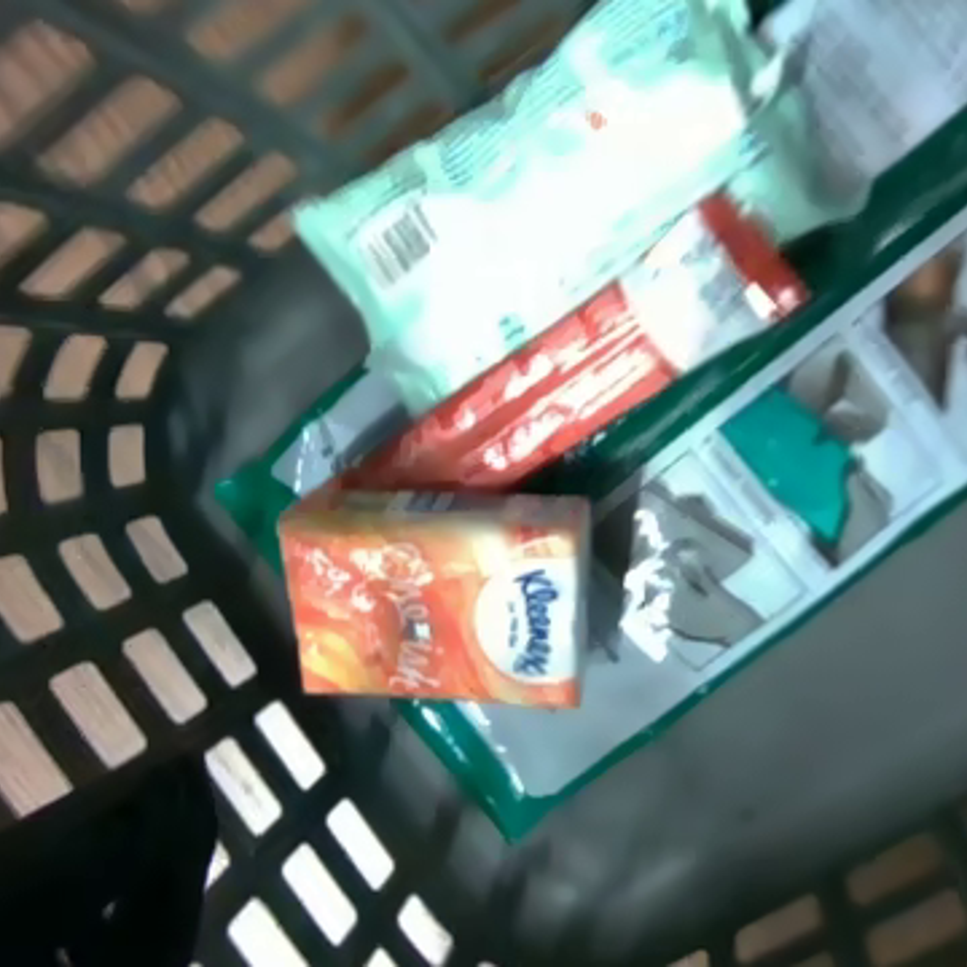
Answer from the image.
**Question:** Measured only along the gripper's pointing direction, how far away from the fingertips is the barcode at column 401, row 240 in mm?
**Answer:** 158 mm.

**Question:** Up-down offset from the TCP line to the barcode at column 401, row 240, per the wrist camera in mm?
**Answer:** Up 30 mm.

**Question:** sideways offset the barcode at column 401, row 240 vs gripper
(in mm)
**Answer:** Left 53 mm.

